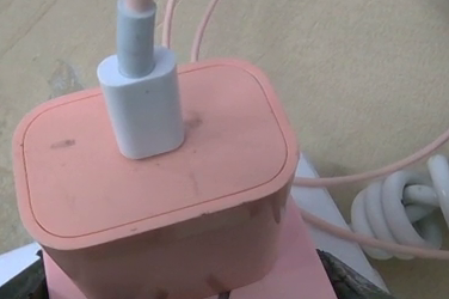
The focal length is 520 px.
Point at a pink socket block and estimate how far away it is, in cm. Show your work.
Location: (157, 229)
Endpoints: (25, 225), (296, 157)
Size in pixels = √((296 - 25)² + (225 - 157)²) = 279 px
Physical size ≈ 4.6 cm
Depth = focal length · physical size / size in pixels = 520 · 4.6 / 279 = 8.6 cm
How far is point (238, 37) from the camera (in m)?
0.250
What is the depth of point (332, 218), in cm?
19.3
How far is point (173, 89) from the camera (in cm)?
8.4
